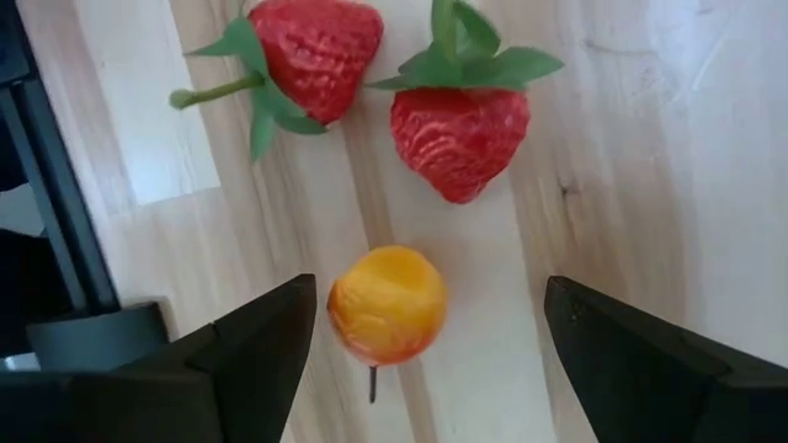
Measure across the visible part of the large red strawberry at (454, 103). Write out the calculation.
Real size ≈ 3.1 cm
Endpoints: (409, 165), (499, 44)
Apparent size = √((499 - 409)² + (165 - 44)²) = 151 px
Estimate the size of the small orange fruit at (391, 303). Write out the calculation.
Real size ≈ 2.9 cm
Endpoints: (346, 345), (433, 267)
Apparent size = √((433 - 346)² + (345 - 267)²) = 117 px
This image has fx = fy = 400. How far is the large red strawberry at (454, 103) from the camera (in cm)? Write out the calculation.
Depth = focal length · real size / apparent size = 400 · 3.1 / 151 = 8.2 cm
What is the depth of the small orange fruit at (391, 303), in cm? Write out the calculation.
Depth = focal length · real size / apparent size = 400 · 2.9 / 117 = 9.9 cm
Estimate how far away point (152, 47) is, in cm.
12.3
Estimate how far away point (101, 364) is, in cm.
14.3
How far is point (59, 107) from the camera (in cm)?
13.4
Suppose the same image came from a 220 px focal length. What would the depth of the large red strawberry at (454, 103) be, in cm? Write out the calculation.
Depth = focal length · real size / apparent size = 220 · 3.1 / 151 = 4.5 cm
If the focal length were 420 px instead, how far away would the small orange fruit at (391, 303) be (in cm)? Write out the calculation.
Depth = focal length · real size / apparent size = 420 · 2.9 / 117 = 10.4 cm
